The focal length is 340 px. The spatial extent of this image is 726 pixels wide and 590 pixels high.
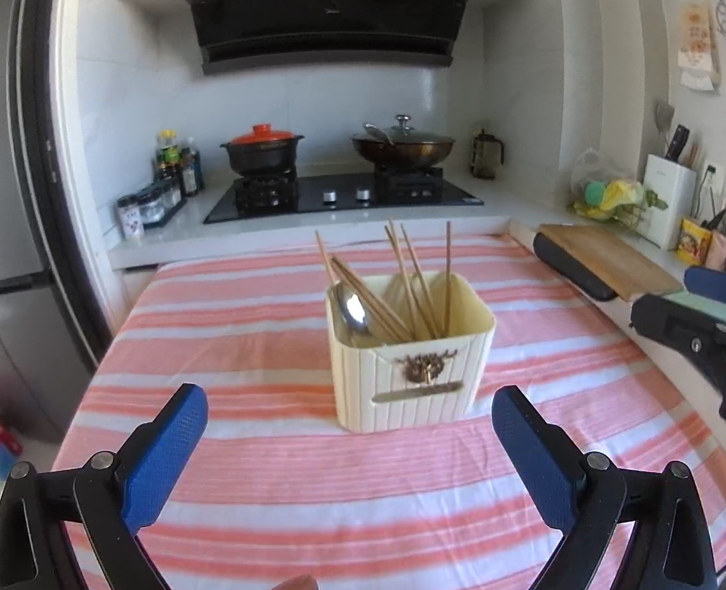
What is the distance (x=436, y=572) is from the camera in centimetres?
21.2

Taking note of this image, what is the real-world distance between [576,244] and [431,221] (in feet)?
1.109

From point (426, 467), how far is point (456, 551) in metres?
0.096

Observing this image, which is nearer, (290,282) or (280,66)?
(290,282)

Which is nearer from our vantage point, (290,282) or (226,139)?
(290,282)

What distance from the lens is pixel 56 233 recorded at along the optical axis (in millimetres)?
531

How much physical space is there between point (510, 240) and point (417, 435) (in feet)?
2.039

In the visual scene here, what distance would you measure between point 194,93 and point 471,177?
1.082 metres

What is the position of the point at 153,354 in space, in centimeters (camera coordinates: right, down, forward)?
(-31.3, 9.2, 43.7)

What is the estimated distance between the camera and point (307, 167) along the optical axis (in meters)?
1.196

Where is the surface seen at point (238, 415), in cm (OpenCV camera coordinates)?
(-14.3, 14.0, 35.9)

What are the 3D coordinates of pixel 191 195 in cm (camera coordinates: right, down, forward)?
(-58.8, -34.1, 103.1)

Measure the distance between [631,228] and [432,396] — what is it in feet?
2.888

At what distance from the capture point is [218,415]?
357 millimetres

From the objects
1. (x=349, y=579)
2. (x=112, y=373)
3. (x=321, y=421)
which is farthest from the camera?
(x=112, y=373)

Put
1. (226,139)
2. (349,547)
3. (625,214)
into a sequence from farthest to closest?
(226,139)
(625,214)
(349,547)

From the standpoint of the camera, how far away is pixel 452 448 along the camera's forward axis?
326 millimetres

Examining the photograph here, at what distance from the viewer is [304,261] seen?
0.694 m

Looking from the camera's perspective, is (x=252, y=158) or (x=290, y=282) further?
(x=252, y=158)

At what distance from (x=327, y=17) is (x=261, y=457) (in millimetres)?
1144

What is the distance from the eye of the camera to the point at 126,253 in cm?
67.3

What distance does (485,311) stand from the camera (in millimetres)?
333

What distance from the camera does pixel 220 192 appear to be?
1039mm
